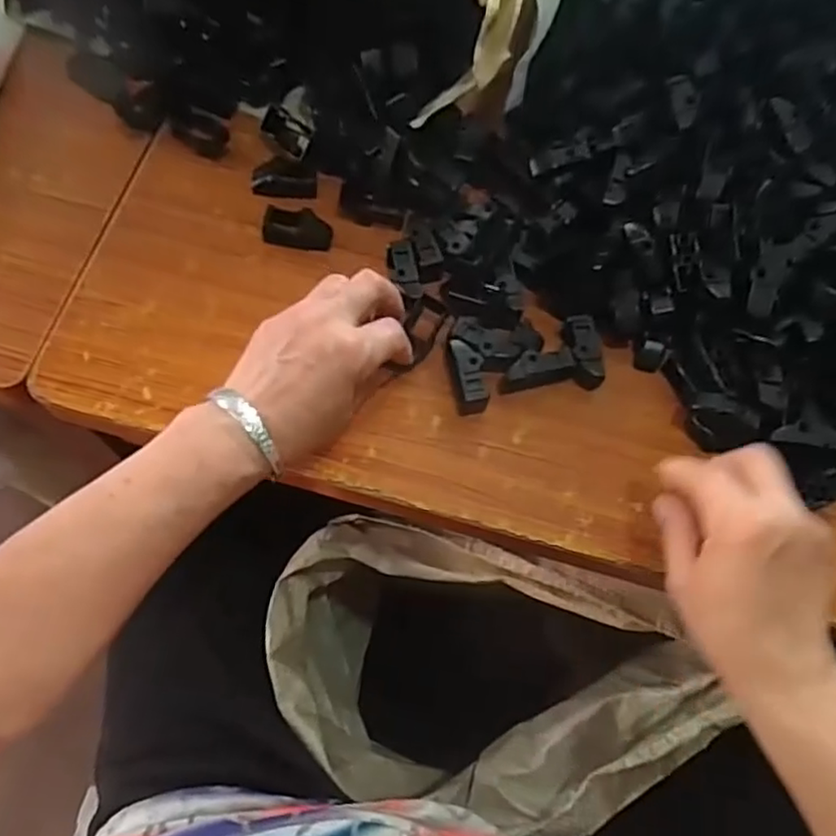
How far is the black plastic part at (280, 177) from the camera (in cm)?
49.4
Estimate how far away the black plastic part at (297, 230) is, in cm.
48.3
